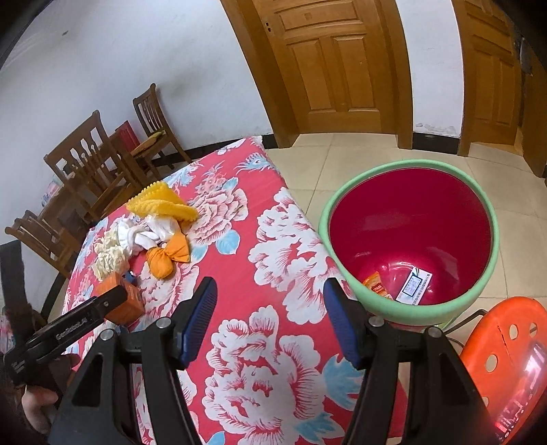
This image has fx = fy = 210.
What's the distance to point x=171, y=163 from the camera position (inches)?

From where the picture was taken, point x=171, y=163 is about 82.0 inches away.

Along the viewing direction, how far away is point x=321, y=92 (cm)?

Seen from the camera, point x=321, y=92 lies at a depth of 126.1 centimeters.

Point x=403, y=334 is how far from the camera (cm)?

The depth of point x=403, y=334 is 6.6 centimeters.

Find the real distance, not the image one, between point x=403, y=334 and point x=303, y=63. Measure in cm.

Measured in 3D, the distance from point x=403, y=334 to point x=303, y=63 is 158.9 centimeters.

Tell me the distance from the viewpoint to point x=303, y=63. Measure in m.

The range from the camera to point x=303, y=63 is 1.120 meters.

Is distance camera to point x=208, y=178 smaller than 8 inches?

no

